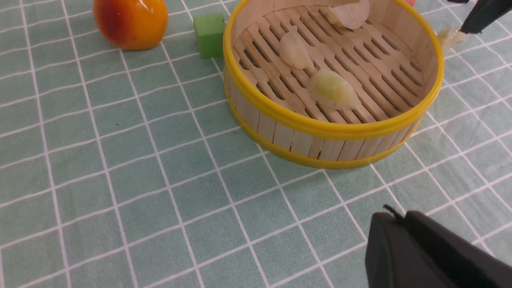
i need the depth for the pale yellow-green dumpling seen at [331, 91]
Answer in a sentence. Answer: From the lens, the pale yellow-green dumpling seen at [331, 91] is about 35.6 cm away.
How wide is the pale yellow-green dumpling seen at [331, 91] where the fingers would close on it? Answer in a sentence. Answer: Edge to edge, the pale yellow-green dumpling seen at [331, 91] spans 3.0 cm.
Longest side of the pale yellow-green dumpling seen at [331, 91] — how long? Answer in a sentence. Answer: Physically, the pale yellow-green dumpling seen at [331, 91] is about 5.8 cm in length.
